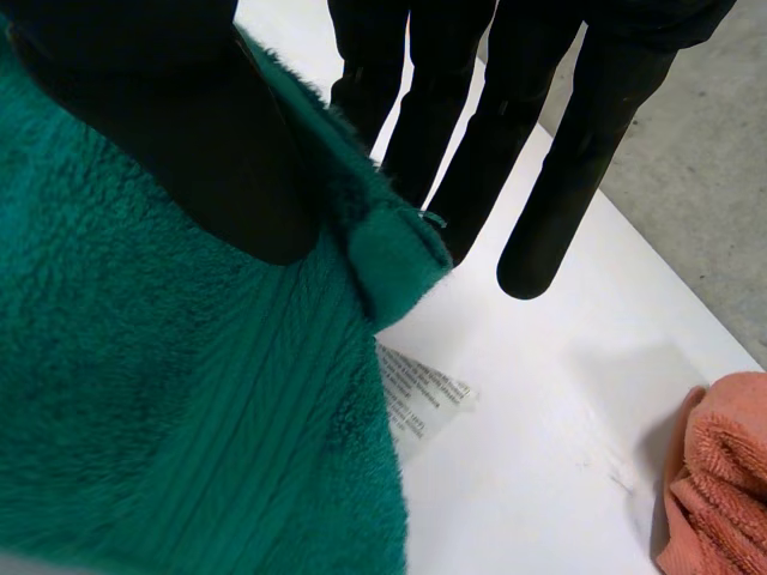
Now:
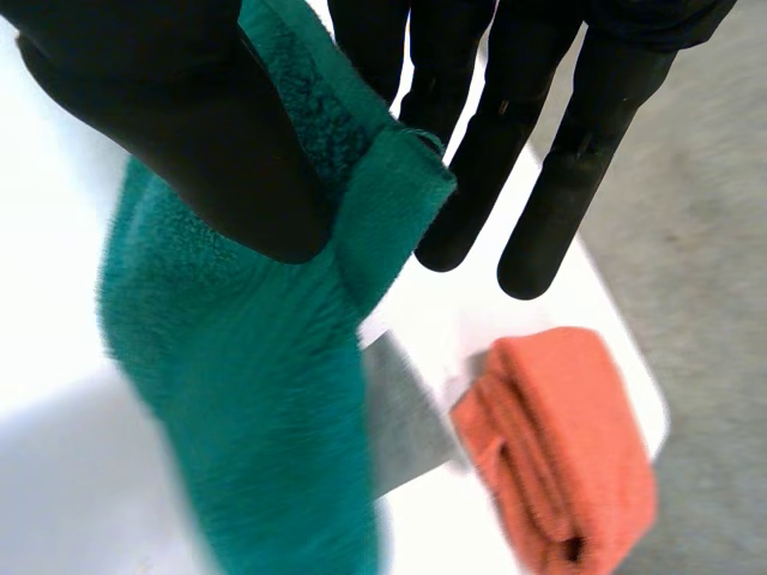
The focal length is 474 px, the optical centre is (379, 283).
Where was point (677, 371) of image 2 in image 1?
out of view
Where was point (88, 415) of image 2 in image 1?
out of view
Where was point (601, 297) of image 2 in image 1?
[716, 327]
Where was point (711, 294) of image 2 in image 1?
out of view
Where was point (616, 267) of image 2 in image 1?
[723, 287]
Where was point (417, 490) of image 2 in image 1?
out of view
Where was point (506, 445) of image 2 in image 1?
out of view
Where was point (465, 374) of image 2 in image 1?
[642, 475]
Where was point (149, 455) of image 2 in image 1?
out of view
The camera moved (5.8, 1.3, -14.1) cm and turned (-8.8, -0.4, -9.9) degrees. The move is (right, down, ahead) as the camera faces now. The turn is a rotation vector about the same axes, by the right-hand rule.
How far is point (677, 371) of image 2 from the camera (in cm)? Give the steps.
Same point in image 1: out of view, so can't triangulate
Estimated depth ≈ 65.3 cm
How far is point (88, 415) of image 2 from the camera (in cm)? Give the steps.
Same point in image 1: out of view, so can't triangulate
Estimated depth ≈ 24.5 cm
